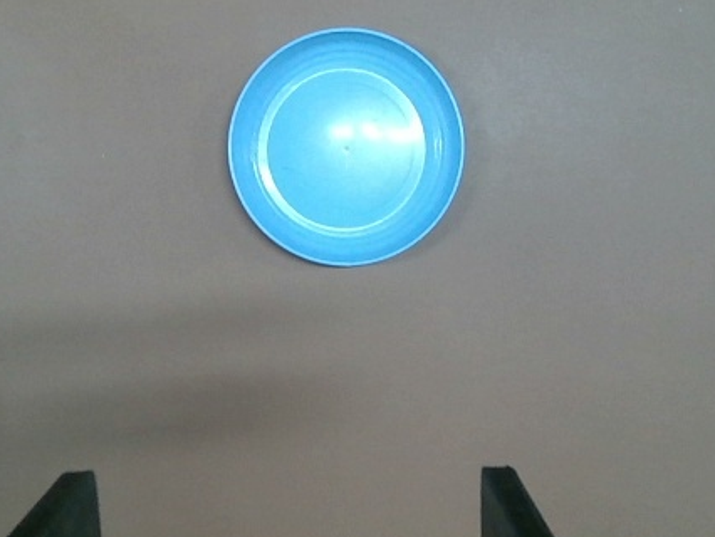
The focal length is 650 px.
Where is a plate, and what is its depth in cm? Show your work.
Pixel: (346, 135)
Opposite edges: (346, 29), (346, 265)
Size in the image = 265 - 29 = 236 px
Physical size ≈ 19.9 cm
Depth = focal length × physical size / size in the image = 650 × 19.9 / 236 = 54.8 cm
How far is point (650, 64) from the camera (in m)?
0.55
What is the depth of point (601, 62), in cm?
55.4
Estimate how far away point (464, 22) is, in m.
0.56
